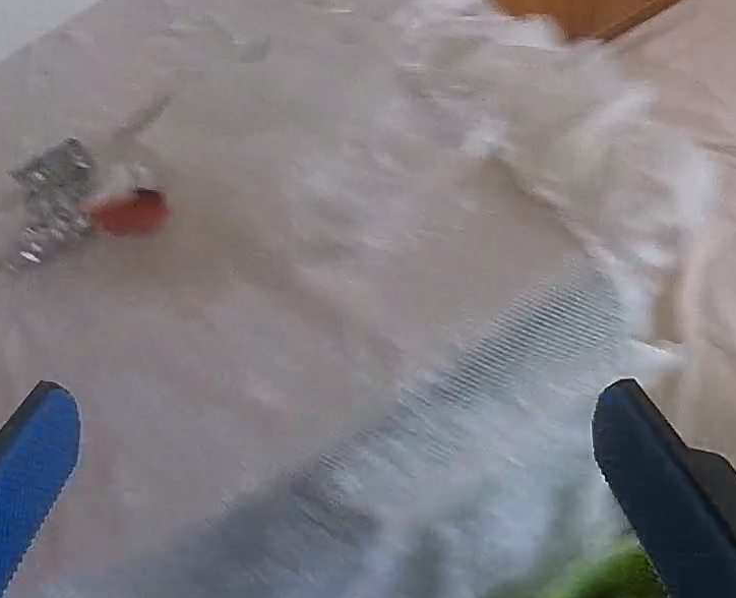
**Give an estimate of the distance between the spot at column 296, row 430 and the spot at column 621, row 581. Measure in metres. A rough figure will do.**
Estimated: 0.53m.

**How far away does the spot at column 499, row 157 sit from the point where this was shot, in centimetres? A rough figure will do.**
It's 34cm away.

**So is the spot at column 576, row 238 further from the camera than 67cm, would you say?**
no

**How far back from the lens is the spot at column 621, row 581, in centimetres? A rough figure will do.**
Around 61cm.

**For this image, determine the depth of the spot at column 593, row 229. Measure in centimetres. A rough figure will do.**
I'd estimate 30cm.

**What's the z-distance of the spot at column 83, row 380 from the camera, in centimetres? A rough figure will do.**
About 32cm.

